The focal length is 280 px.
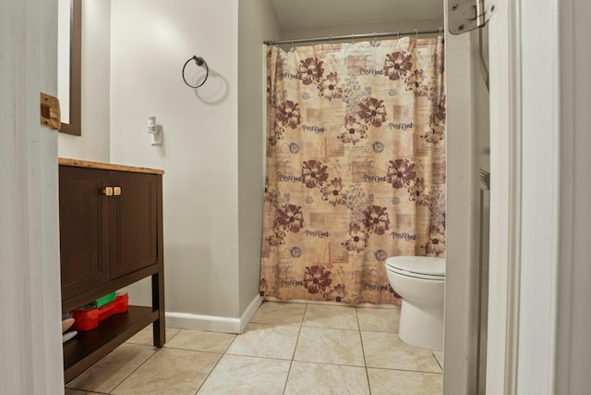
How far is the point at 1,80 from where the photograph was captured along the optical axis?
1.27 feet

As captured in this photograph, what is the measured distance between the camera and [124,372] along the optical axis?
1227mm

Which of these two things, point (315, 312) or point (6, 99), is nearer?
point (6, 99)

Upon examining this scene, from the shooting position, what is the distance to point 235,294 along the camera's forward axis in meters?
1.59

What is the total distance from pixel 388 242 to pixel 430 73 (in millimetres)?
1212

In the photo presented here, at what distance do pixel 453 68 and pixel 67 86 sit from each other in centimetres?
179

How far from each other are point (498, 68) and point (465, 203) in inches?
12.0

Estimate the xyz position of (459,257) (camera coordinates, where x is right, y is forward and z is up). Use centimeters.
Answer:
(38, 65, -14)

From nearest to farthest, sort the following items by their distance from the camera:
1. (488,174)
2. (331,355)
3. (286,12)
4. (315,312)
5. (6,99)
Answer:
1. (6,99)
2. (488,174)
3. (331,355)
4. (315,312)
5. (286,12)

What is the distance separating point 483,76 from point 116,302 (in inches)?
65.6

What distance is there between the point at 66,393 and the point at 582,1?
1729 mm

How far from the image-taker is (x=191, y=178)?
1.62 metres

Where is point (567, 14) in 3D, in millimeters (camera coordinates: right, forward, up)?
(309, 317, 208)

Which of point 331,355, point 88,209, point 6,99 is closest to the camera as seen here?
point 6,99

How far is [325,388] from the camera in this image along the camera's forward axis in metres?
1.13

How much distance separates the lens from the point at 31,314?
429 millimetres

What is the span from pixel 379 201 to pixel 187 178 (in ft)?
4.24

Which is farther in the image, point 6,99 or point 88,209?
point 88,209

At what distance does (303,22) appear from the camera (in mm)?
2566

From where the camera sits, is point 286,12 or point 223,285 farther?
point 286,12

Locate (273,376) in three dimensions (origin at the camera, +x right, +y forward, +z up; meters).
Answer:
(-0.09, 1.20, -0.77)

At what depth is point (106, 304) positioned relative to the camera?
131 centimetres

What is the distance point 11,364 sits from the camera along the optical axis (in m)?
0.40
